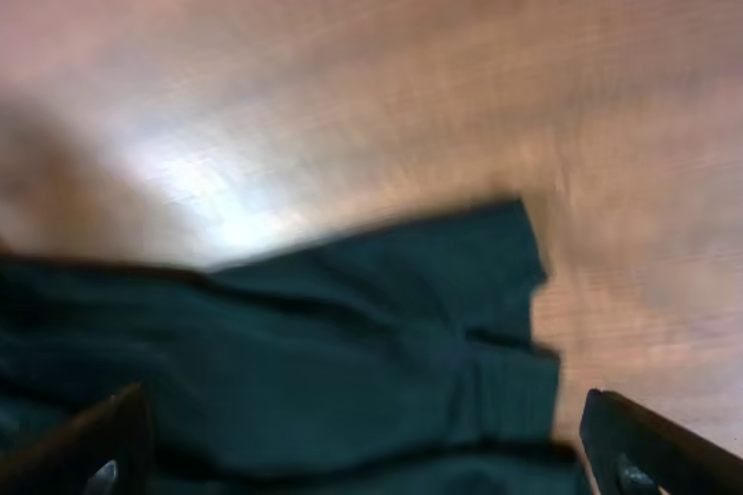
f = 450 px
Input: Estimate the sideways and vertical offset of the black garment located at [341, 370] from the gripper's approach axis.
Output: left: 1.8 centimetres, down: 7.5 centimetres
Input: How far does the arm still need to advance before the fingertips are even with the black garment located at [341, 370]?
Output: around 10.1 centimetres
